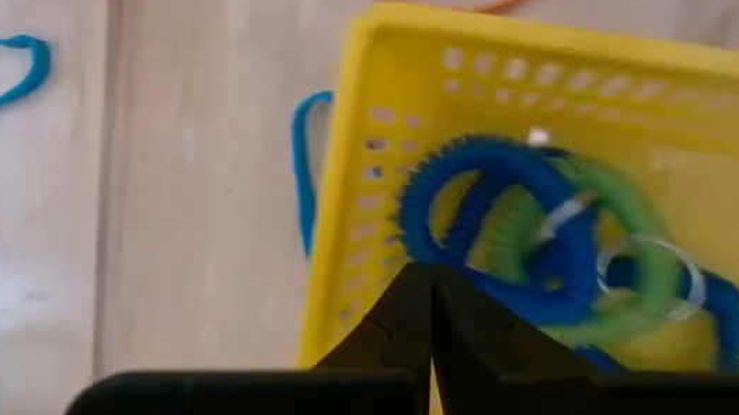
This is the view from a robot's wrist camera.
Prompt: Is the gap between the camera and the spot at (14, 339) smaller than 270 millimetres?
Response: Yep.

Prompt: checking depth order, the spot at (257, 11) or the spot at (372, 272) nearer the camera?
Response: spot at (372, 272)

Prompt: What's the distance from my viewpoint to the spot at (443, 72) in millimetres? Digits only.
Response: 111

